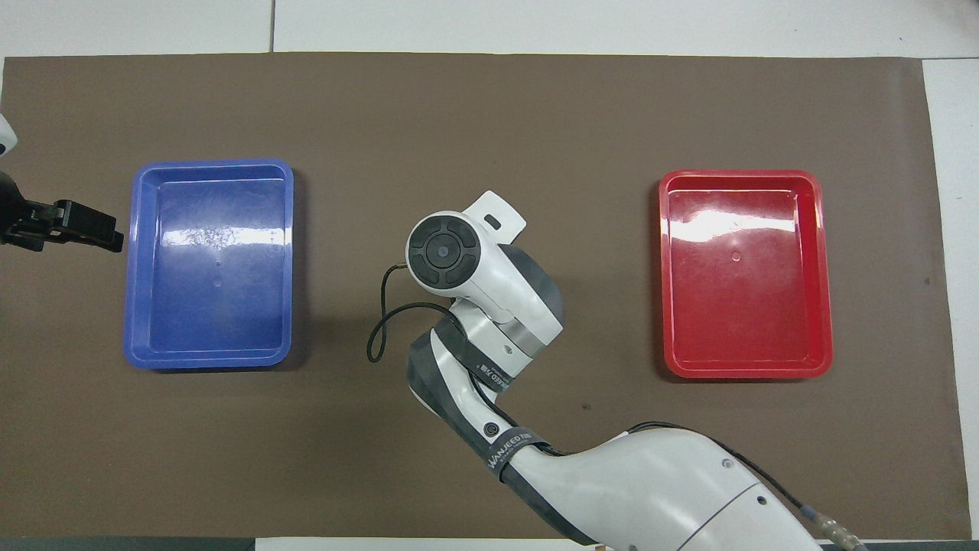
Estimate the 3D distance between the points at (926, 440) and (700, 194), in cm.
52.0
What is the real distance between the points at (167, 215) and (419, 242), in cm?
61.3
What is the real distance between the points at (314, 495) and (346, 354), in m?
0.221
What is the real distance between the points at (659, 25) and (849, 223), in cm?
46.2
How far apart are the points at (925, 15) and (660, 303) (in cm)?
69.4
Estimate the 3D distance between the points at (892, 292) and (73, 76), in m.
1.431
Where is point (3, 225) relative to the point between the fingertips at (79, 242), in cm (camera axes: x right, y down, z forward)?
2.9, -0.8, -12.3
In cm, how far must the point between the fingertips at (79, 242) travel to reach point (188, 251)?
28.0
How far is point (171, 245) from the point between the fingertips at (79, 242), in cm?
29.0
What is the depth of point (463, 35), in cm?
91.0
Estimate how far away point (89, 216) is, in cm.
50.4
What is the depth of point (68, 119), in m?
0.893
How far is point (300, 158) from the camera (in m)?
0.882
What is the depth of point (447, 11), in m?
0.916
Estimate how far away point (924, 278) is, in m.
0.851
